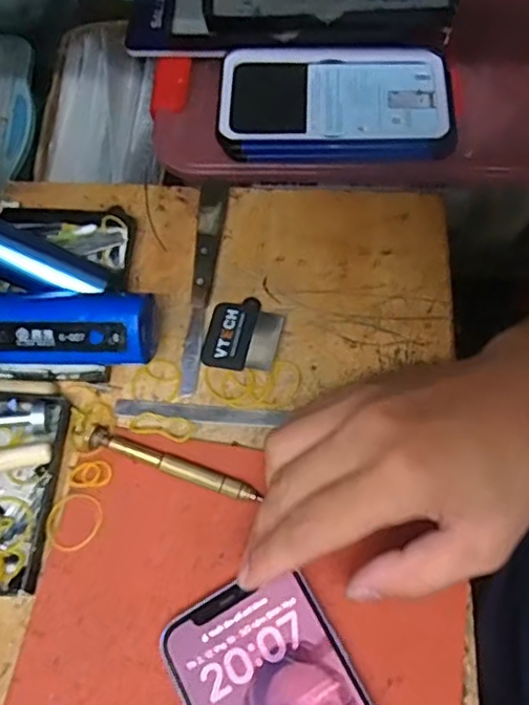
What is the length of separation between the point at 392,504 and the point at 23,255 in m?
0.23

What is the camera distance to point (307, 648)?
30.8 centimetres

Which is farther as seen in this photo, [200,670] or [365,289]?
[365,289]

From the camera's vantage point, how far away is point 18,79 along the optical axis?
57.5cm

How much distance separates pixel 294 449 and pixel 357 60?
31.0 cm

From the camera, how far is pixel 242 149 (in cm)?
44.6

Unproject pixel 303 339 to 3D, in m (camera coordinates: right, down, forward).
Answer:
(0.023, -0.008, 0.378)

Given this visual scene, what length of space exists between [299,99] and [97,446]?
0.905 feet

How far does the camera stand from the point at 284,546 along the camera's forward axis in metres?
0.28

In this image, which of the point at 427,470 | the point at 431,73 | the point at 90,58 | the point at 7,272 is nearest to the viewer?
the point at 427,470

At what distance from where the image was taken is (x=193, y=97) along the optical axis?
19.04 inches

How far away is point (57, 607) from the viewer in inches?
13.02

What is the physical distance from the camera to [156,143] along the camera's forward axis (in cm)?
47.1

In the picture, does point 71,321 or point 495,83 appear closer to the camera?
point 71,321

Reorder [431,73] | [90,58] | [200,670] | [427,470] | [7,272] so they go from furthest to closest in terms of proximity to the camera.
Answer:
[90,58]
[431,73]
[7,272]
[200,670]
[427,470]

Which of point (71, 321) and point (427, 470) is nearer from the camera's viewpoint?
point (427, 470)

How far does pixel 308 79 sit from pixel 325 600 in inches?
13.69

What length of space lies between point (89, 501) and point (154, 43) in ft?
1.08

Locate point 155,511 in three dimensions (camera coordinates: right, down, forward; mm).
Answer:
(-54, 79, 344)

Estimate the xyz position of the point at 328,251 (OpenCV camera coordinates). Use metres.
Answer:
(0.039, -0.062, 0.397)

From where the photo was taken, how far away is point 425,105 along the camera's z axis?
449 millimetres

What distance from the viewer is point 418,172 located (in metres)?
0.45

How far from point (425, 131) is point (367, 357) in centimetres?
17.6
